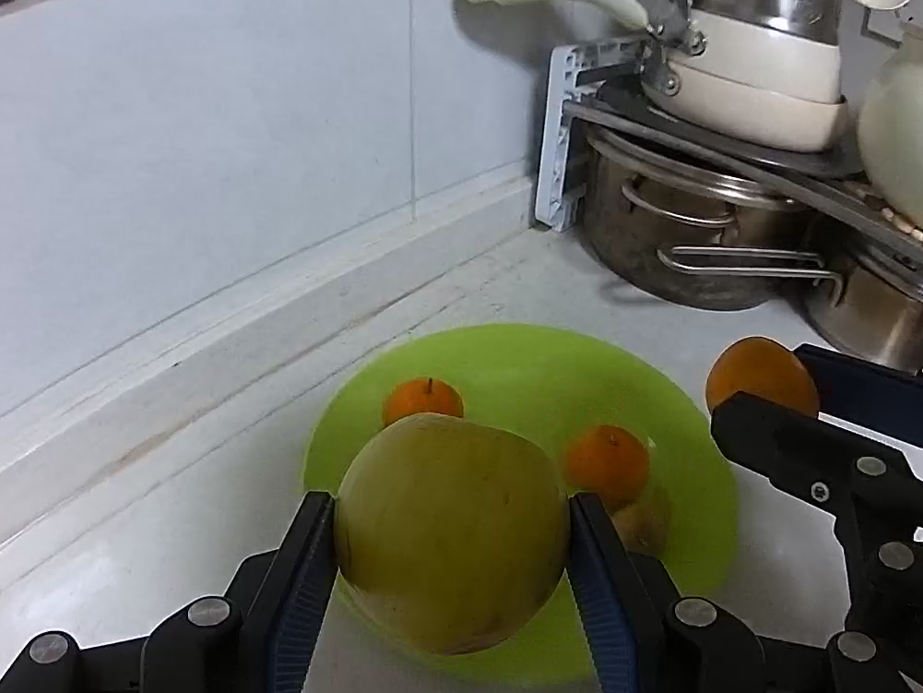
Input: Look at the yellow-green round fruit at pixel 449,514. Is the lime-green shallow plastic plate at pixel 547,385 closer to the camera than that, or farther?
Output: Farther.
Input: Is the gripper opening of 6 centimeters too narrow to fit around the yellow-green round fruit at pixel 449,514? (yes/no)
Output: No.
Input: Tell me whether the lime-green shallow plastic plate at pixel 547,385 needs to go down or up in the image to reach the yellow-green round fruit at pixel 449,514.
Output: Down.
